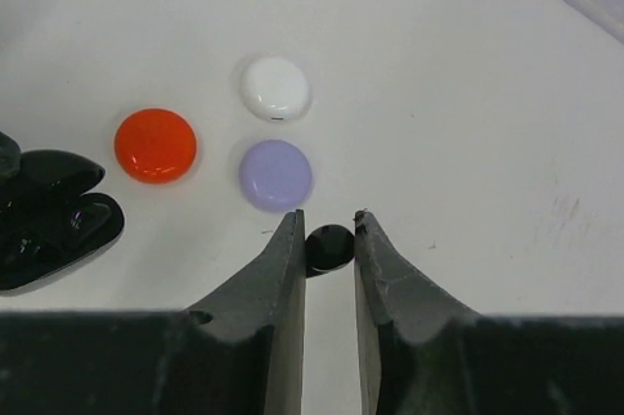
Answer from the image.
From the camera's view, does the small glossy black charging case near x=43, y=224 sit to the right or to the left of the lilac disc?
=> Left
If the gripper picked up the lilac disc, would it bring it closer to the camera or farther from the camera to place it at the small glossy black charging case near x=43, y=224?
=> Closer
Is the lilac disc narrow enough for fingers limited to a 2.7 inches opening? Reply YES or NO.
=> YES
